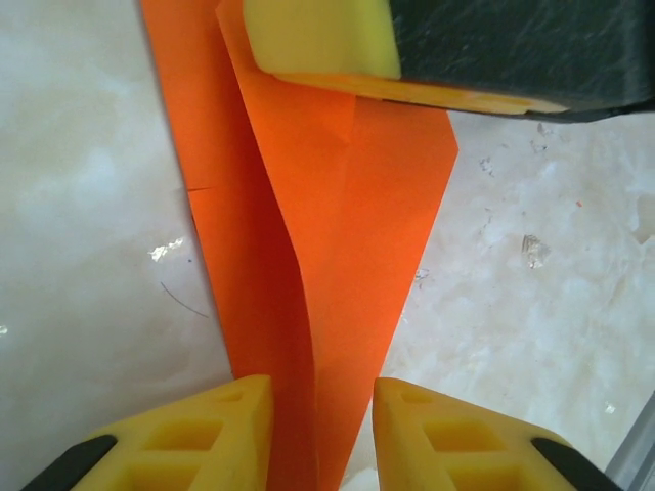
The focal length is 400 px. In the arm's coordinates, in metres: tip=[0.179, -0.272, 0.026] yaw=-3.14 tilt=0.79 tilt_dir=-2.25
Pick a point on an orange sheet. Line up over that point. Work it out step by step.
Orange sheet: pixel (317, 186)
Where the gripper would land: (298, 386)
Gap right in the image ≈ 0.004 m
Gap up in the image ≈ 0.054 m
Image right, in the arm's axes = (cos(yaw), sin(yaw)) = (cos(-3.14), sin(-3.14)) = (-1.000, -0.002)
Image up, in the arm's axes = (-sin(yaw), cos(yaw)) = (0.002, -1.000)
Move = gap right * image right + gap up * image up = 0.004 * (-1.000, -0.002) + 0.054 * (0.002, -1.000) = (-0.004, -0.054) m
Target = tip + move = (0.179, -0.272) + (-0.004, -0.054) = (0.175, -0.326) m
Distance to move = sqrt((-0.004)^2 + (-0.054)^2) = 0.054 m
Lined up before moving (within 0.02 m)? 0.054 >= 0.02, so no
